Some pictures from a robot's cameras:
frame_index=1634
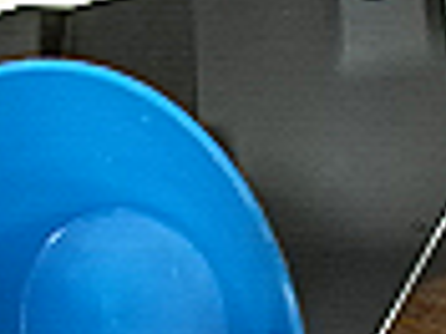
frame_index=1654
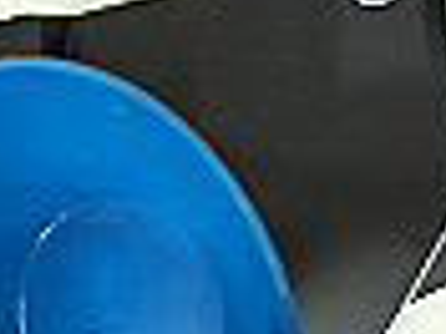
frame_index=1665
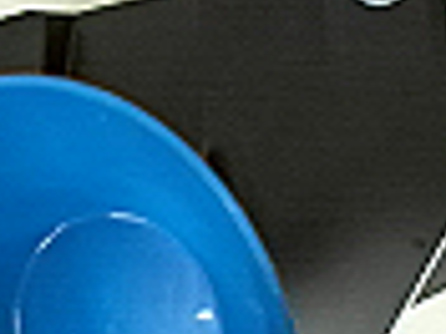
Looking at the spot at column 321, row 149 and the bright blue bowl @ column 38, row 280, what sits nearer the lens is the bright blue bowl @ column 38, row 280.
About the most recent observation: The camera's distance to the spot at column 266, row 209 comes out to 40.7 centimetres.
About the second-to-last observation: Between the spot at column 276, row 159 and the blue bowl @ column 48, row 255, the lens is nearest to the blue bowl @ column 48, row 255.
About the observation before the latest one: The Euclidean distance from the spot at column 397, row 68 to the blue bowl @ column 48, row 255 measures 33.4 centimetres.
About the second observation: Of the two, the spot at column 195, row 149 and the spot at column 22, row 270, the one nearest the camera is the spot at column 195, row 149.
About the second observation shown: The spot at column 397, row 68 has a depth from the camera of 40.2 centimetres.
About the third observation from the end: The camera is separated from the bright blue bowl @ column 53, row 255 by 19.1 centimetres.
